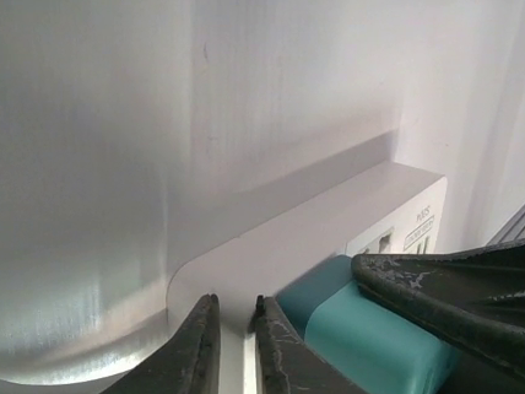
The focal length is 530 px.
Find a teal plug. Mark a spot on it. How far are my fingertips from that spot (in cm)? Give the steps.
Where the fingertips would meet: at (236, 305), depth ≈ 14.9 cm
Teal plug: at (393, 357), depth ≈ 13.1 cm
Ahead = object depth - fingertip depth = 13.1 - 14.9 = -1.8 cm
Right of the fingertips ≈ 3.9 cm
Down from the fingertips ≈ 1.1 cm
Total distance = √(ahead² + right² + down²) = √((-1.8)² + 3.9² + 1.1²) = 4.4 cm
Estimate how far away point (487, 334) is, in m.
0.127
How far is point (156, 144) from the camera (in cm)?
13.9
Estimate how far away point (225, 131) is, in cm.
16.0
